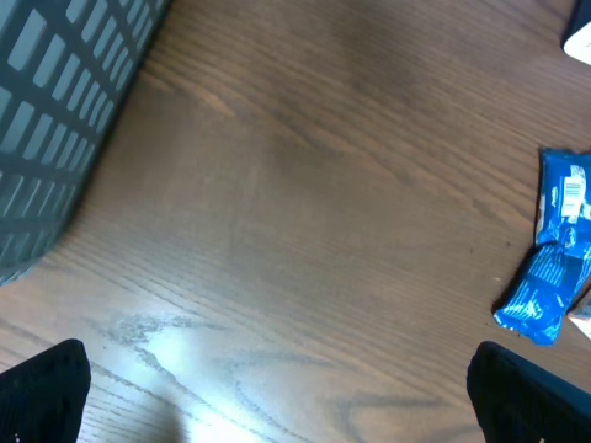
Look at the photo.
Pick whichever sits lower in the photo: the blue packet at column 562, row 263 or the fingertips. the fingertips
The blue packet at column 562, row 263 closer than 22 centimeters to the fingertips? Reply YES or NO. NO
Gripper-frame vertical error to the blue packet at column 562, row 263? down 12.4 centimeters
